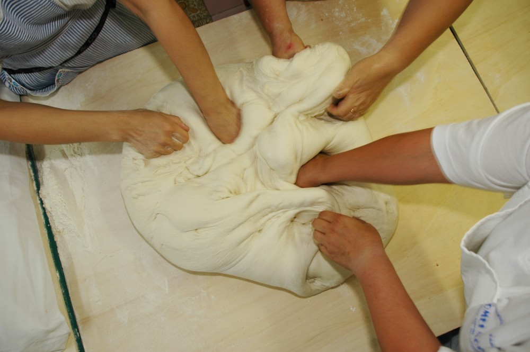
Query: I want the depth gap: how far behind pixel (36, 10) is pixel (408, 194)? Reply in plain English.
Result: Pixel (408, 194) is farther by 11.4 centimeters.
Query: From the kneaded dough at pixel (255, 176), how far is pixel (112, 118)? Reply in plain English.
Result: It's about 22.1 centimeters.
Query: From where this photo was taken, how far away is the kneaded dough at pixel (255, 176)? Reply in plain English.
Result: It's 70.3 centimeters away.
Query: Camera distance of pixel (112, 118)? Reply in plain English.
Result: It's about 70.3 centimeters away.
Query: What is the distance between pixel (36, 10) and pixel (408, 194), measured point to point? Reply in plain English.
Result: approx 60.8 centimeters
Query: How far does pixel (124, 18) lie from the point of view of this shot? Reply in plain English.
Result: Maybe 79.7 centimeters.
